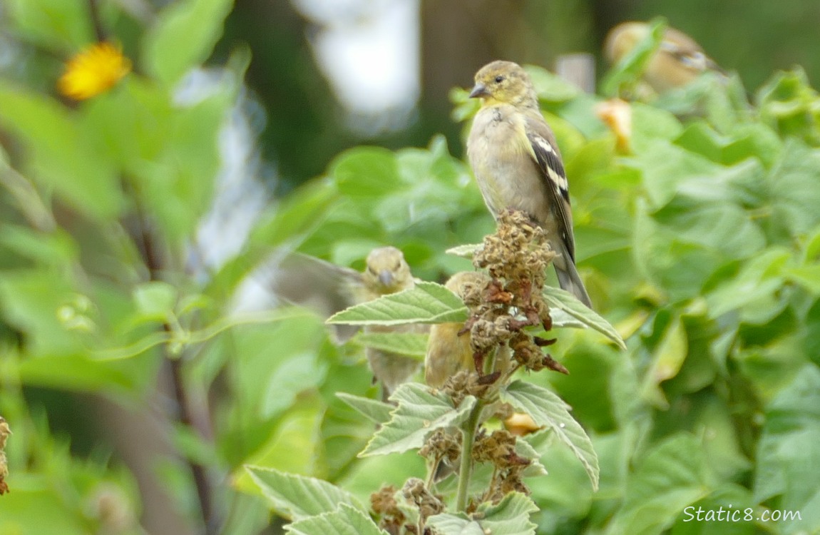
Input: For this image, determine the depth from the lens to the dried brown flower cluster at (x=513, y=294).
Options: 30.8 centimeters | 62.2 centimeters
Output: 62.2 centimeters
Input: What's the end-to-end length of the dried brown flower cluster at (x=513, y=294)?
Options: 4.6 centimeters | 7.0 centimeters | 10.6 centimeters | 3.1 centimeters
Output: 7.0 centimeters
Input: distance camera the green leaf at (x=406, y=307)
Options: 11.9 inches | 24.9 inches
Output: 24.9 inches
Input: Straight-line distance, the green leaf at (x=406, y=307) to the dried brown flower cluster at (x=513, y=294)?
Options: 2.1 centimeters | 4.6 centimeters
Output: 4.6 centimeters
